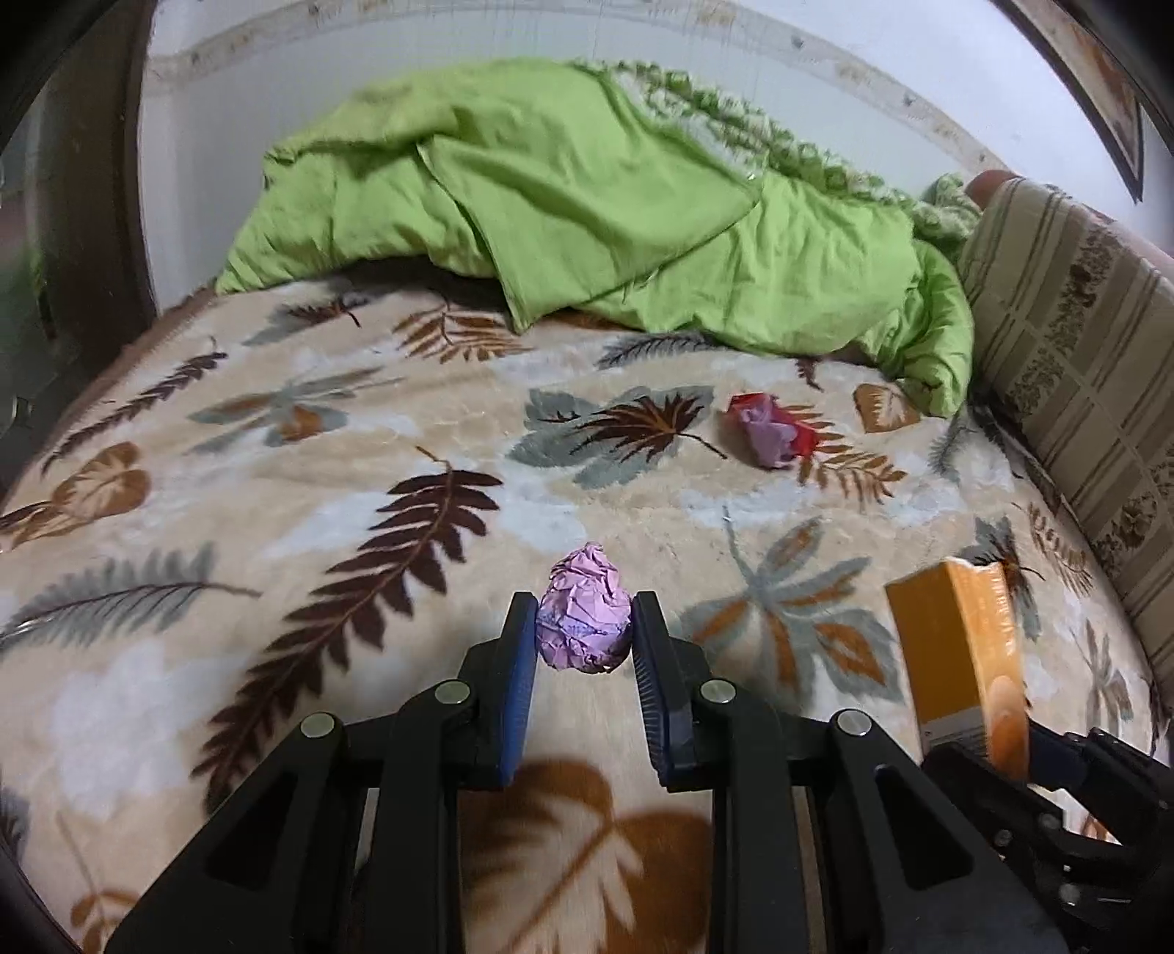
How wide does the pink paper ball @ (585,621) measure in centimetres? Approximately 2.4cm.
What is the distance between the pink paper ball @ (585,621) and the bed @ (219,514), measured point to point in centimetres? About 23.2cm apart.
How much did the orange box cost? The photo doesn't show what the orange box cost, so I can't tell.
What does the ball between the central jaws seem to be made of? crumpled paper
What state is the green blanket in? rumpled and bunched up
